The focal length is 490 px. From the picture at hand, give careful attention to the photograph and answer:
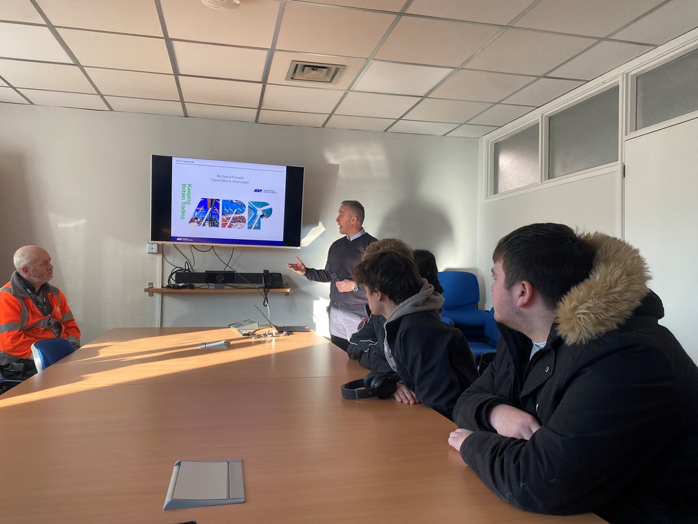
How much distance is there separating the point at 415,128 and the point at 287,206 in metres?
1.62

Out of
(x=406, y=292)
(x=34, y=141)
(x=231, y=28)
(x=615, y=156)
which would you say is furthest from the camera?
(x=34, y=141)

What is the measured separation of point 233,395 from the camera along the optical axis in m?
1.77

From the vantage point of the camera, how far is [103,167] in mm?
4852

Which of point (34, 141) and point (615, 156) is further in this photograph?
point (34, 141)

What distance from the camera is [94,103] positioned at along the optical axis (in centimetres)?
461

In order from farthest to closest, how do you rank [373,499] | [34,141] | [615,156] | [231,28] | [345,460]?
[34,141]
[615,156]
[231,28]
[345,460]
[373,499]

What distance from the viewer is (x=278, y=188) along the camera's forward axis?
199 inches

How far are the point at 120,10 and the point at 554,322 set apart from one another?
2971 millimetres

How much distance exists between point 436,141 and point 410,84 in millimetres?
1662

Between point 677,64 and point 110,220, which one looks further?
point 110,220

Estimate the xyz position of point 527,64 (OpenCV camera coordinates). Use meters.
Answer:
(1.30, -1.43, 3.57)

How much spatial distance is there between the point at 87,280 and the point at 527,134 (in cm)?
458

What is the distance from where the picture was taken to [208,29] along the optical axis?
311 cm

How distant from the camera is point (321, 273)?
4.81 m

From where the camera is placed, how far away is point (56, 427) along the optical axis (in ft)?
4.57

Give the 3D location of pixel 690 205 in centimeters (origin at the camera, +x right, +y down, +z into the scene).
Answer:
(214, -35, 309)

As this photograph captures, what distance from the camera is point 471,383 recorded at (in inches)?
70.5

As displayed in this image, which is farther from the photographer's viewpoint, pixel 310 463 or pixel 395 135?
pixel 395 135

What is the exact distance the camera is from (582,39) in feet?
10.4

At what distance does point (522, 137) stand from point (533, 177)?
1.57ft

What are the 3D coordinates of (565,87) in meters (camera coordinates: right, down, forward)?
(1.77, -1.43, 4.03)

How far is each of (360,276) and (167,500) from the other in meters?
1.26
